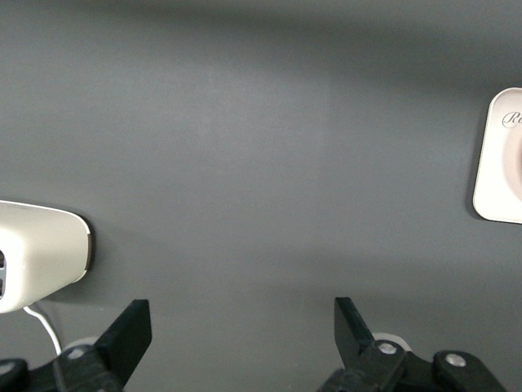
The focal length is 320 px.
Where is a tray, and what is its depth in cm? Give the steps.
Pixel: (493, 162)
Opposite edges: (497, 95), (497, 220)
Size in pixels = 220 − 95 = 125 px
Actual size ≈ 21.3 cm
Distance from the camera = focal length × actual size ÷ size in pixels = 320 × 21.3 ÷ 125 = 54.5 cm
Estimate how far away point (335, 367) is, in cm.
59.0
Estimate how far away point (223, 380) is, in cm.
60.7
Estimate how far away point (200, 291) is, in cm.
59.3
